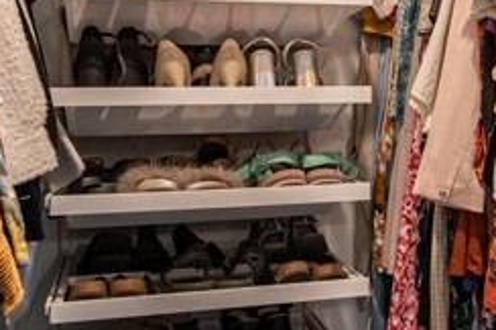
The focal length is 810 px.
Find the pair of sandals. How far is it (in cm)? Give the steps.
Position in the image: (297, 170)
Endpoints: (238, 172), (356, 168)
Span in pixels = √((356 - 238)² + (172 - 168)²) = 118 px
Physical span ≈ 25.6 cm
Depth = focal length · physical span / span in pixels = 810 · 25.6 / 118 = 175.7 cm
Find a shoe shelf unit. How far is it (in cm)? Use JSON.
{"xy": [204, 9], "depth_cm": 172.0}
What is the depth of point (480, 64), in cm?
151.6
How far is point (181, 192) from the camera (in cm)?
163.2
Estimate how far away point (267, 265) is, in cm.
174.3
